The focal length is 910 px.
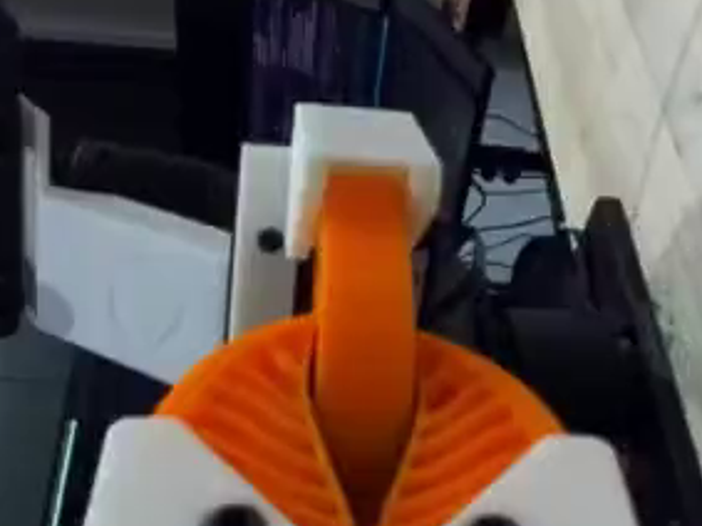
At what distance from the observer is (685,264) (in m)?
0.405

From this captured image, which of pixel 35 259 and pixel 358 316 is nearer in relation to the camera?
pixel 358 316

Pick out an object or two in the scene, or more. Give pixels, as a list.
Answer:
- holder [358,162]

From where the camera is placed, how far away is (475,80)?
936 mm

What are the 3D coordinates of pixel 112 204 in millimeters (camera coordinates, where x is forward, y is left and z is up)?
(324, 85, 21)

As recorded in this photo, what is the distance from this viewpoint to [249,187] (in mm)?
257

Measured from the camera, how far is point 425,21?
102.5 cm

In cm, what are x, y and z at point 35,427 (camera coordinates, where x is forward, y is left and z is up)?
(317.7, 110.9, -58.2)

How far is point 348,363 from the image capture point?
0.559 feet

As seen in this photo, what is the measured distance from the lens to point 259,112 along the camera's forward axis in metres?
1.257

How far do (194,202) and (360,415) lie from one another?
0.655ft

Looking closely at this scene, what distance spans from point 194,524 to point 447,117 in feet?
2.935

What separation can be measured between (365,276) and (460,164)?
80.9cm

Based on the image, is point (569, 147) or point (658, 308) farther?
point (569, 147)

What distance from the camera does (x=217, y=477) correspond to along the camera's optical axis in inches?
5.78

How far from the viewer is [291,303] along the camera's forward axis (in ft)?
0.898

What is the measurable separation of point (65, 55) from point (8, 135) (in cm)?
327.0

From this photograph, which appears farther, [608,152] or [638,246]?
[608,152]
